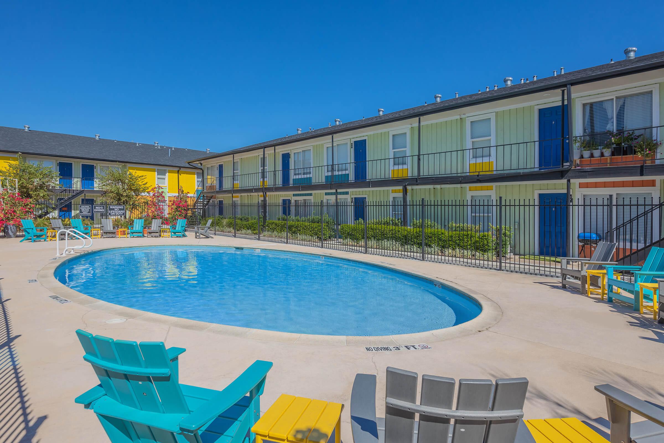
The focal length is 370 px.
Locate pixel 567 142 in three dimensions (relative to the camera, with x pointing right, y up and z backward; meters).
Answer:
(8.70, 2.90, -13.62)

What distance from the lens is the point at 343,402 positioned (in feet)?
11.0

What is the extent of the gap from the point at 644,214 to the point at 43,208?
3131cm

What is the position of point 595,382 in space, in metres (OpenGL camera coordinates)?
(2.67, -1.63, -3.74)

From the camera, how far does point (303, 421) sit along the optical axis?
222cm

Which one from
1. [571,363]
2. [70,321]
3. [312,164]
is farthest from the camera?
[312,164]

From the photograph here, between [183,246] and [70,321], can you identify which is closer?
[70,321]

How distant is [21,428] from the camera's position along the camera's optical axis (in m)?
2.91

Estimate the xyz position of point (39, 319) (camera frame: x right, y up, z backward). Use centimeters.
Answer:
(-463, -155, -585)

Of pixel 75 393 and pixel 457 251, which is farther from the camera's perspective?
pixel 457 251

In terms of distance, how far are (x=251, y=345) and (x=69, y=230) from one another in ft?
42.2

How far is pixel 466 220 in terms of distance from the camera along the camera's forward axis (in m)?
16.7

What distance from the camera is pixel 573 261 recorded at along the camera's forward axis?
867 cm

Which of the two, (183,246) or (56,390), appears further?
(183,246)

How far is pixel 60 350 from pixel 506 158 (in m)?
16.0

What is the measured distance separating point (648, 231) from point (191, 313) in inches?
588

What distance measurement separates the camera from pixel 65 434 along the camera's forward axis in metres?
2.85

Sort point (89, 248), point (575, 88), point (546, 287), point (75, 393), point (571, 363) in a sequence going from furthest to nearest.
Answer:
point (89, 248) > point (575, 88) > point (546, 287) > point (571, 363) > point (75, 393)

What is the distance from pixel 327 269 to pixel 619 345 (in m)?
8.96

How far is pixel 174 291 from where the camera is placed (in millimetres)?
9820

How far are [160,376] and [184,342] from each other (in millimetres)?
3094

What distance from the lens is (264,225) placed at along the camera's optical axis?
2286 cm

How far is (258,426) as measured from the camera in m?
2.14
